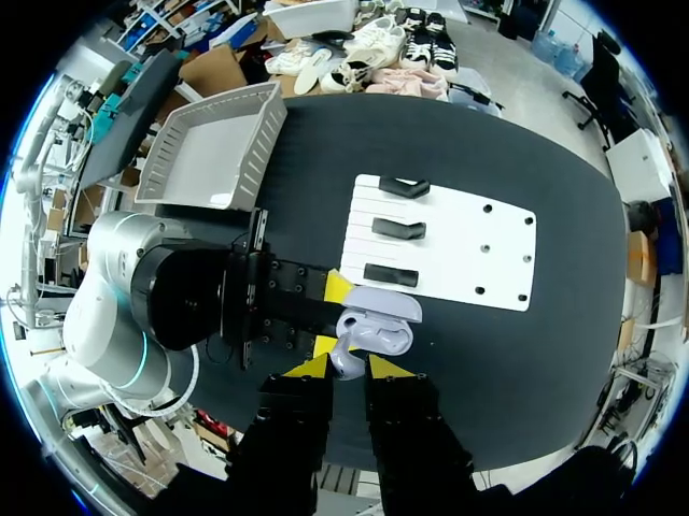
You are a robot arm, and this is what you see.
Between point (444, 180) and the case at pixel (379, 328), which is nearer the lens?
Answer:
case at pixel (379, 328)
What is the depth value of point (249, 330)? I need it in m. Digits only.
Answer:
0.159
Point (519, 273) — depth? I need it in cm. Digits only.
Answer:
27.4
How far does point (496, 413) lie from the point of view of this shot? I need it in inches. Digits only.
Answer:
10.9
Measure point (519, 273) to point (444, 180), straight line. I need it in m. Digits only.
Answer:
0.185
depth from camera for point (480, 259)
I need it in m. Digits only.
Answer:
0.286
